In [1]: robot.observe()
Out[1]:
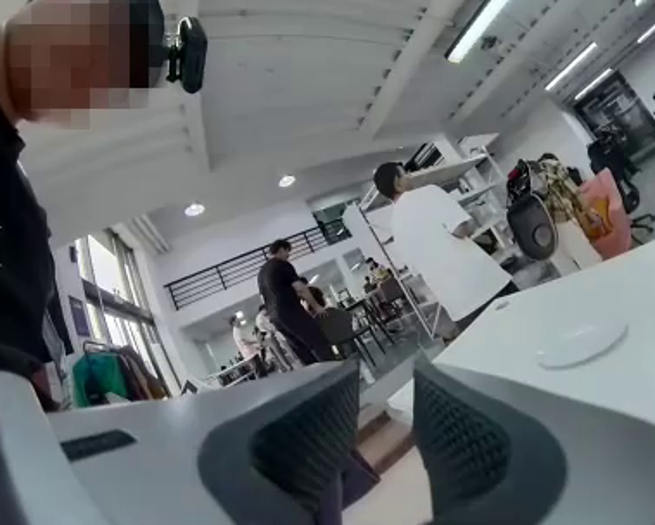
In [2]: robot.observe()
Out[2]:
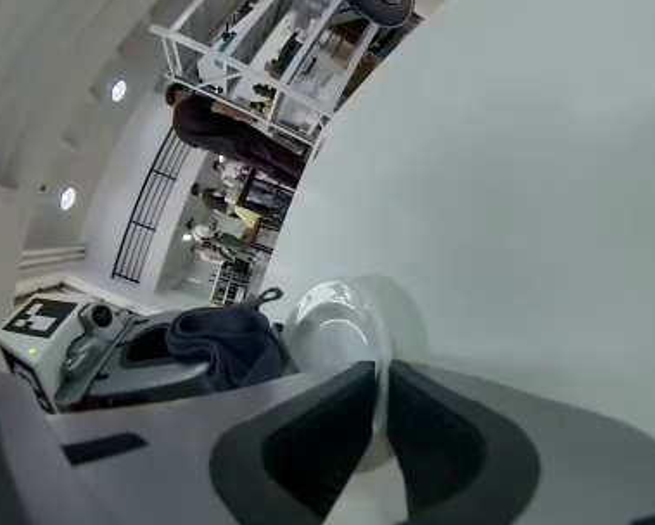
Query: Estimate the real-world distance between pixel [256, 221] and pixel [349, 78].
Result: 2.13 meters.
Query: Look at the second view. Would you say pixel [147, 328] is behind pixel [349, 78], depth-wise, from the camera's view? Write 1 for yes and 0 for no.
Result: 0
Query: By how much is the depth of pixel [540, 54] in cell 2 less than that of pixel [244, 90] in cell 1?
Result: 1.92 meters.
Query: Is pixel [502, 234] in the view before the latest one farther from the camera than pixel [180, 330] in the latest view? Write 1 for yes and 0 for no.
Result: 1
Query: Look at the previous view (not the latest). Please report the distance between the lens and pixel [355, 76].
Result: 2.33 meters.
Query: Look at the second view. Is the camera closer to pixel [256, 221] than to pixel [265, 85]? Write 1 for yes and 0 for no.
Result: 0
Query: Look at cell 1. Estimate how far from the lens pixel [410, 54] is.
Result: 2.08 meters.
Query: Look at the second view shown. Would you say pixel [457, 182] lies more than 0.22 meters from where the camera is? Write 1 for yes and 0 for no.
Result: 0
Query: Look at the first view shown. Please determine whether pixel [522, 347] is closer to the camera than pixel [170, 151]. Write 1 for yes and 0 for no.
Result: 1
